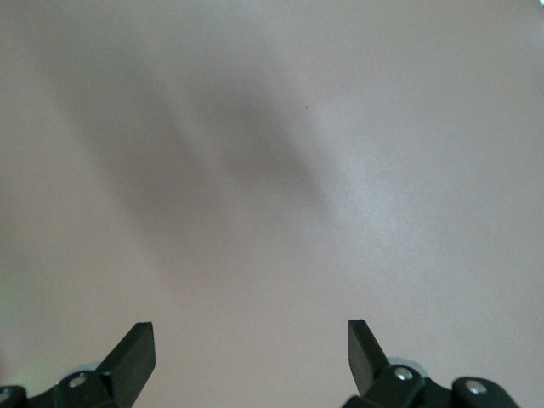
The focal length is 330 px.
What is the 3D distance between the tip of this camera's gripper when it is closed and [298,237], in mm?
291

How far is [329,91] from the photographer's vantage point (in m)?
0.423

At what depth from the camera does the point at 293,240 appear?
0.452 meters

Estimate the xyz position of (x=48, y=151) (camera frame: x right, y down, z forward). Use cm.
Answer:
(-34.1, -8.1, 49.2)

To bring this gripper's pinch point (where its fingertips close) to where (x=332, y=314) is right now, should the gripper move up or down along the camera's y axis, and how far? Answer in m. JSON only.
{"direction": "down", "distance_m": 0.093}

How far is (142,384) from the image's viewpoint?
0.136 metres

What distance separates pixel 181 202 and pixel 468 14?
1.431ft

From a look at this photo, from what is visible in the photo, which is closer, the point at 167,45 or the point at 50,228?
the point at 167,45

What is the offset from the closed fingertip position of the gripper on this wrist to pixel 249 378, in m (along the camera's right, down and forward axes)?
(-0.026, 0.198, 0.323)

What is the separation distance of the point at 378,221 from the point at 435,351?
19.4 centimetres

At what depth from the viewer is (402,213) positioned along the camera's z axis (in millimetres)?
427

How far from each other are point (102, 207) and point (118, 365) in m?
0.429

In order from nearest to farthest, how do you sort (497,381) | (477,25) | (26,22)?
(477,25)
(497,381)
(26,22)

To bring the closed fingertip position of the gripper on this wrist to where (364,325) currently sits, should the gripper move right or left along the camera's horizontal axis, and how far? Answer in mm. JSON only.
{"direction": "right", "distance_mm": 50}

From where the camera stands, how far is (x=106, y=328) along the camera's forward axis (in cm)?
51.3

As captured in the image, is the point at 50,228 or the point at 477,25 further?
the point at 50,228

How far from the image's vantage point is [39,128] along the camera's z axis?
1.605 ft

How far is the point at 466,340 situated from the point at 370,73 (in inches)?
14.63

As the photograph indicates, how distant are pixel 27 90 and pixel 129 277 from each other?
1.041 feet

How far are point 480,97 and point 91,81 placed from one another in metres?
0.522

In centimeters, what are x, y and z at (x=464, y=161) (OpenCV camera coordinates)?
(23.8, -5.4, 40.8)

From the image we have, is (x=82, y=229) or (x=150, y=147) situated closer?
(x=150, y=147)

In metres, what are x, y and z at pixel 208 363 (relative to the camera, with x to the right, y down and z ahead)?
(-0.099, 0.239, 0.494)

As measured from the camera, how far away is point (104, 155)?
18.87 inches

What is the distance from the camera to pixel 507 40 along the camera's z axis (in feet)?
1.269

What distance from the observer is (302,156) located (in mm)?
437

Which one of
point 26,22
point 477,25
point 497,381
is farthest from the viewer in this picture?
point 26,22
